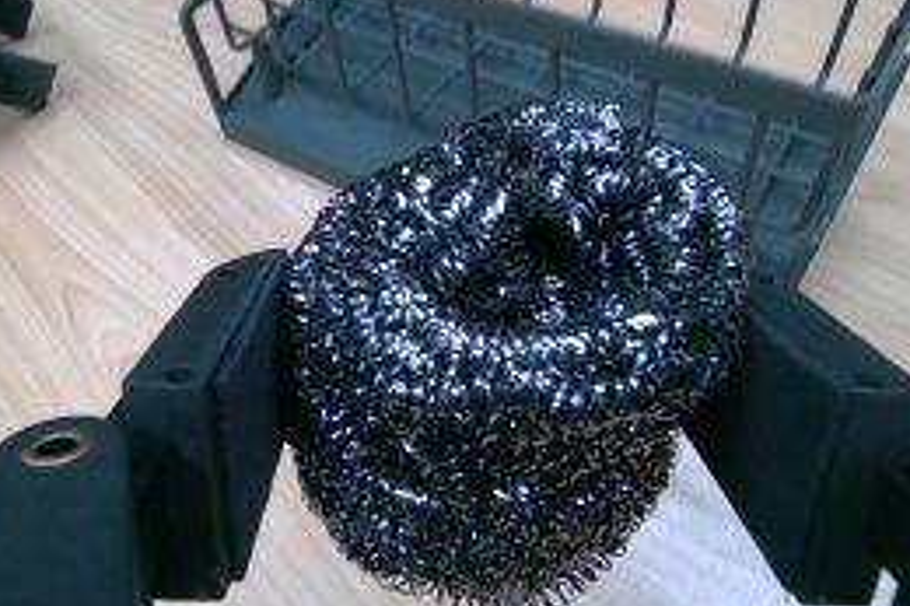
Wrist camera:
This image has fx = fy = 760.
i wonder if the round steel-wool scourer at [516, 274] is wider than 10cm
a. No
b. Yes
a.

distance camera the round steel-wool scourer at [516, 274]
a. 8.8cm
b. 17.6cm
a.

